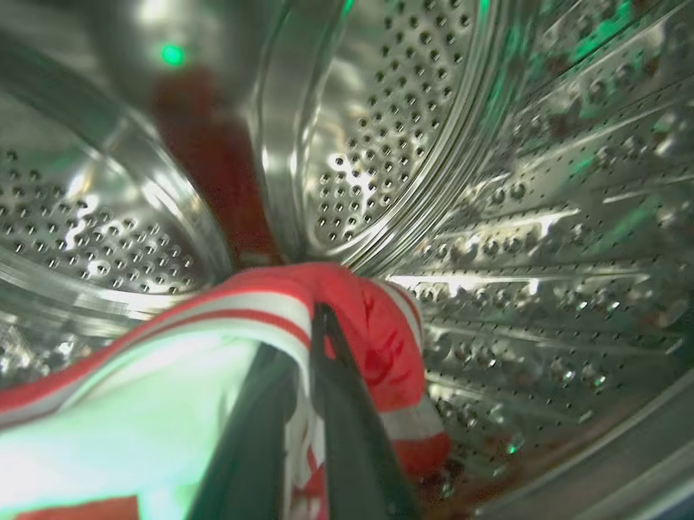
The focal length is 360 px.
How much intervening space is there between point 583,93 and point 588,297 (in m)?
0.117

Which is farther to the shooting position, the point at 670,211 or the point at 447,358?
the point at 447,358

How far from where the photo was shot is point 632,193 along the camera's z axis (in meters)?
0.186

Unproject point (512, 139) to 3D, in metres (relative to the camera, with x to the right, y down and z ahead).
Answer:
(0.111, -0.082, 0.249)

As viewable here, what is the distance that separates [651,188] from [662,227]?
0.066 feet

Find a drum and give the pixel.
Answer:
(32, 202)

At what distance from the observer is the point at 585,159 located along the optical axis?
0.208 metres

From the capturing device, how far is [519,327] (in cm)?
21.4

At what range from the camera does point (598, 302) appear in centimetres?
18.6

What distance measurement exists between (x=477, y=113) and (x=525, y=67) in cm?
3.8

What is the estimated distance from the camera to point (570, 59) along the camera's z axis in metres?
0.213

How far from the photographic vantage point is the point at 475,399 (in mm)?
212

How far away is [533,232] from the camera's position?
0.742 feet

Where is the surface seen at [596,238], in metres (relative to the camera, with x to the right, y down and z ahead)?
(0.131, -0.011, 0.197)

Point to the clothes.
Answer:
(141,404)

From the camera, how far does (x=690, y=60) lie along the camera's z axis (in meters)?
0.163

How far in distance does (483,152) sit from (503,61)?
2.35 inches
